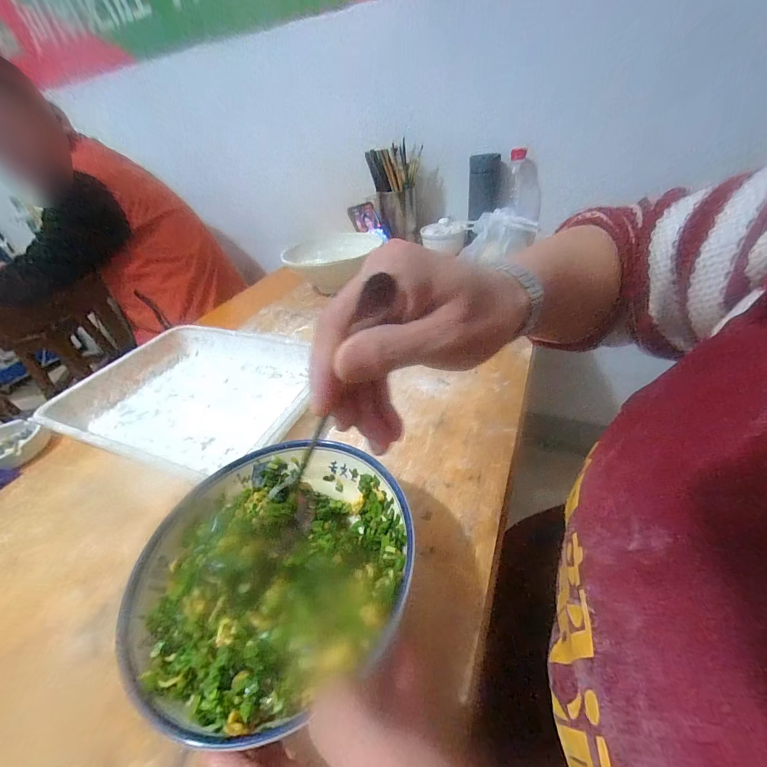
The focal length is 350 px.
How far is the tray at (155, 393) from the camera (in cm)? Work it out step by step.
Edges: (34, 418), (308, 348)
Actual size ~ 37.8 cm
Size in the image = sqrt((308 - 34)**2 + (418 - 348)**2) = 283 px
Depth = focal length * actual size / size in the image = 350 * 37.8 / 283 = 46.7 cm
